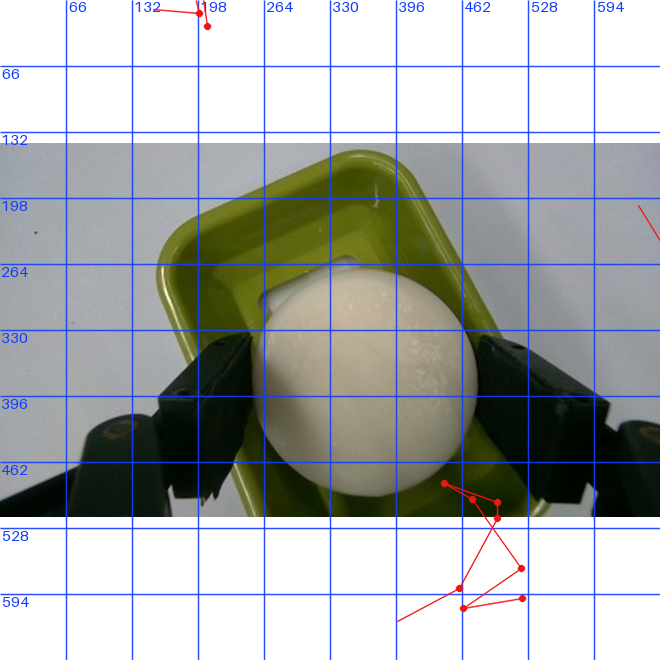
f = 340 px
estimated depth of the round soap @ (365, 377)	0.075 m
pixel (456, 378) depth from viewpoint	0.076 m
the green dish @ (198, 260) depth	0.117 m
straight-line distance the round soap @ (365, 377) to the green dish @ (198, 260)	0.076 m
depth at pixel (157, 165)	0.154 m
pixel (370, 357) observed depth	0.075 m
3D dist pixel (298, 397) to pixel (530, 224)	0.130 m
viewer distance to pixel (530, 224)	0.144 m
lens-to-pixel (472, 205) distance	0.146 m
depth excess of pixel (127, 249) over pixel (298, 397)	0.071 m
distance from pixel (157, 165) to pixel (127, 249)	0.042 m
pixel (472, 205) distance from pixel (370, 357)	0.107 m
